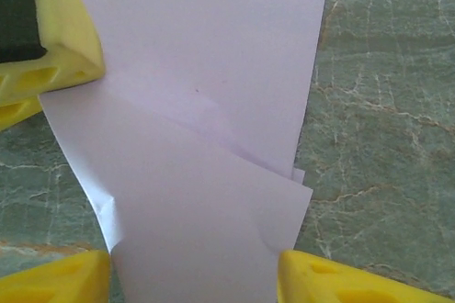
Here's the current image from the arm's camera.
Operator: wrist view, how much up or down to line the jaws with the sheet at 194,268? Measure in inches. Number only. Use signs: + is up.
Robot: -0.6
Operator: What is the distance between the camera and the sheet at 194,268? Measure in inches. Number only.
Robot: 4.4
